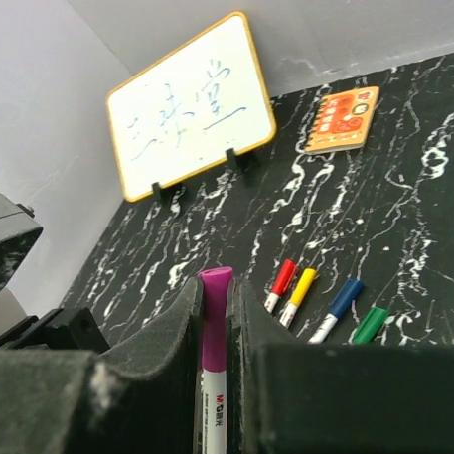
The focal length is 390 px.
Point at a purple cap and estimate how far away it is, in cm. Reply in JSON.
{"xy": [215, 278], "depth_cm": 14.3}
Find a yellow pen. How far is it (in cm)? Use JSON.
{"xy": [307, 277], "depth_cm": 39.8}
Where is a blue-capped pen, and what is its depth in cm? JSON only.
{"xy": [341, 303], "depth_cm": 36.1}
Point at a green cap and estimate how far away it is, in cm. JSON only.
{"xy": [376, 317], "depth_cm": 33.4}
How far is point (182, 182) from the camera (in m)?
0.671
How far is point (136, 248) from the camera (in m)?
0.635
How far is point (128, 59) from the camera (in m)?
0.762
